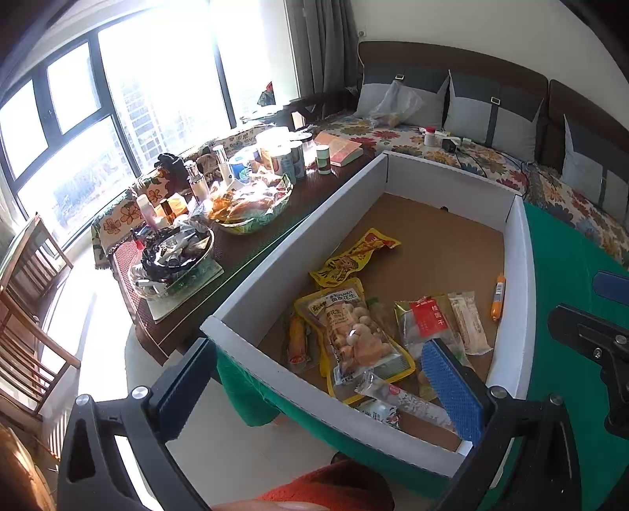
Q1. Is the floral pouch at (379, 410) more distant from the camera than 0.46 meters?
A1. No

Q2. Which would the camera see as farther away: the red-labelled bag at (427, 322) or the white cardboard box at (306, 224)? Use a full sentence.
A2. In this photo, of the red-labelled bag at (427, 322) and the white cardboard box at (306, 224), the more distant one is the white cardboard box.

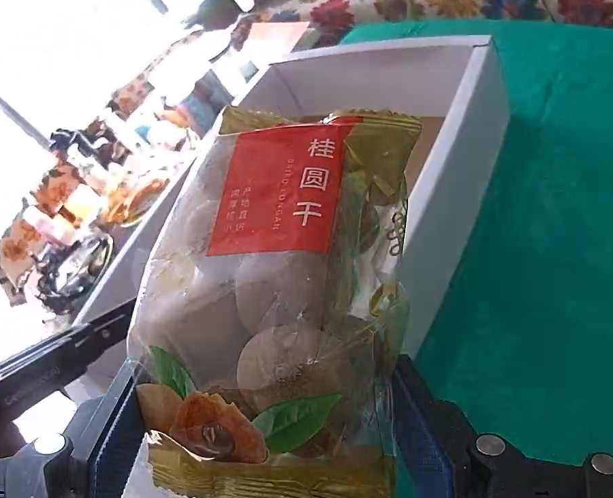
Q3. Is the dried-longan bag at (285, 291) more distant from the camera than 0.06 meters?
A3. Yes

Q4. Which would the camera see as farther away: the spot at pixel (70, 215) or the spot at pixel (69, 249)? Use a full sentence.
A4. In this photo, of the spot at pixel (70, 215) and the spot at pixel (69, 249), the more distant one is the spot at pixel (70, 215).

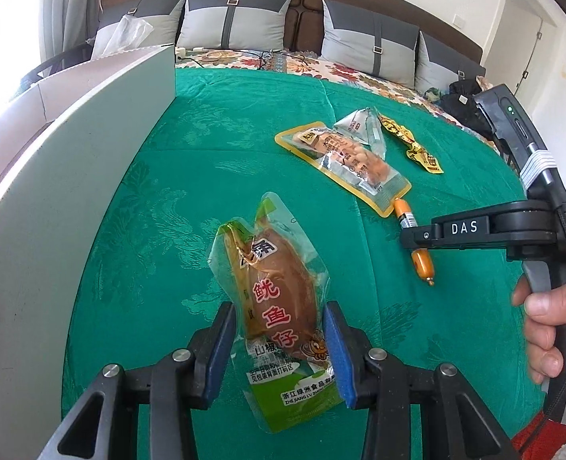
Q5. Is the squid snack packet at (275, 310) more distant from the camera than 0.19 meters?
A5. No

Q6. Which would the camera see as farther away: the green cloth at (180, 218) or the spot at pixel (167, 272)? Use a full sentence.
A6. In this photo, of the green cloth at (180, 218) and the spot at pixel (167, 272), the more distant one is the green cloth at (180, 218).

